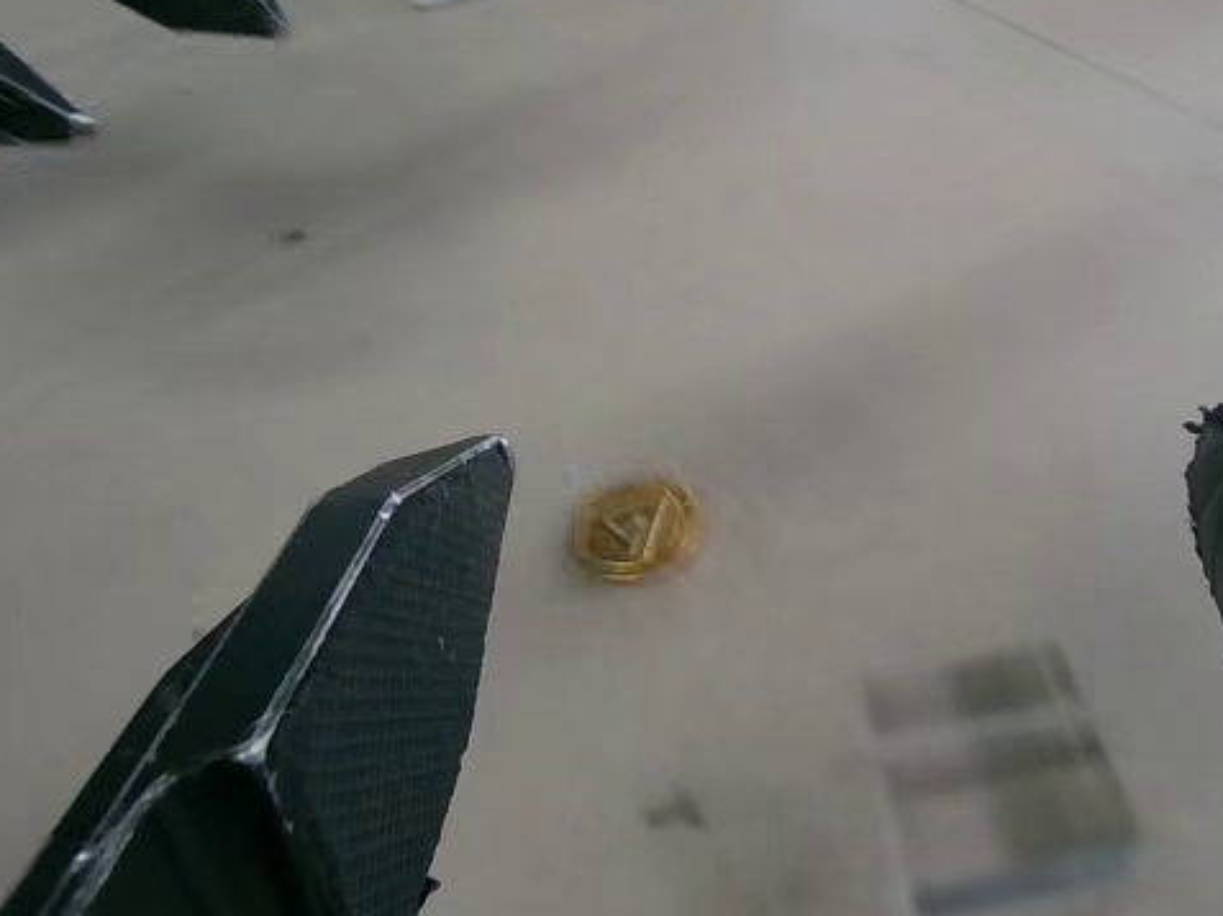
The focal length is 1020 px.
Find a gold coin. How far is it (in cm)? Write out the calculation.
Position in the image: (639, 524)
Edge pixels: (574, 548), (695, 514)
Apparent span = √((695 − 574)² + (548 − 514)²) = 126 px
Real span ≈ 2.4 cm
Distance from the camera = focal length × real span / apparent span = 1020 × 2.4 / 126 = 19.4 cm
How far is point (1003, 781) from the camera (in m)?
0.16
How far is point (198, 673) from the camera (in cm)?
6.3
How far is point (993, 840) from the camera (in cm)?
15.4
